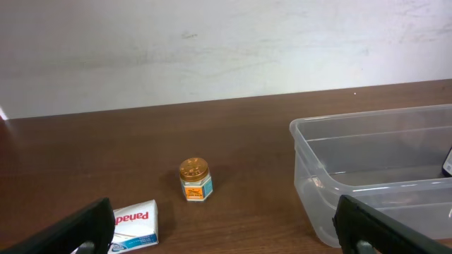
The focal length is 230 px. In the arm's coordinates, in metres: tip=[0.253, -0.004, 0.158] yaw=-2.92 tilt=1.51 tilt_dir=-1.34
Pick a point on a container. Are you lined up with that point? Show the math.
Container: pixel (193, 168)
Where the gripper would land if lowered straight down: below the image
Offset right in the image ~ -0.052 m
Offset up in the image ~ 0.171 m
Image right, in the arm's axes = (cos(yaw), sin(yaw)) = (cos(-2.92), sin(-2.92)) = (-0.976, -0.220)
Image up, in the arm's axes = (-sin(yaw), cos(yaw)) = (0.220, -0.976)
Move = offset right * image right + offset up * image up = -0.052 * (-0.976, -0.220) + 0.171 * (0.220, -0.976) = (0.088, -0.155) m
Goal = tip + move = (0.253, -0.004) + (0.088, -0.155) = (0.341, -0.159) m
Length of the move = sqrt(0.088**2 + (-0.155)**2) = 0.178 m
Lined up (within 0.02 m)? 0.178 >= 0.02, so no
